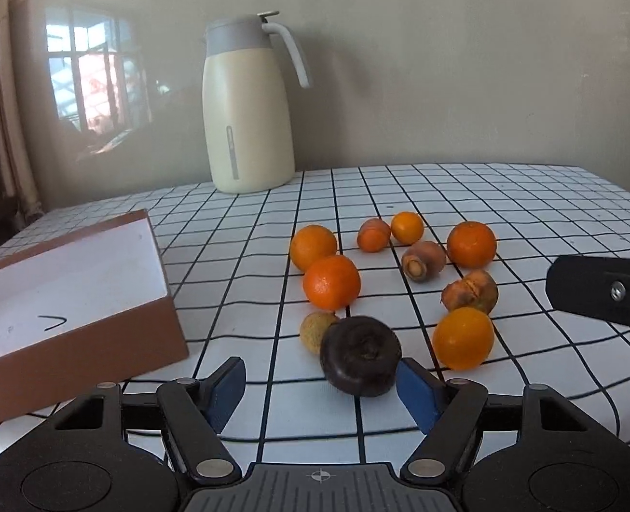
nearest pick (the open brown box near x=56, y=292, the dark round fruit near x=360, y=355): The dark round fruit.
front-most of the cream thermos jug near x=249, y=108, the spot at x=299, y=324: The spot at x=299, y=324.
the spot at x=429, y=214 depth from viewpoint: 40.2 centimeters.
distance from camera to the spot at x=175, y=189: 61.5 centimeters.
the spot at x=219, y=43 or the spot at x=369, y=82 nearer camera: The spot at x=219, y=43.
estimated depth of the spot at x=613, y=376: 15.2 centimeters.
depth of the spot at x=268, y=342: 22.6 centimeters.
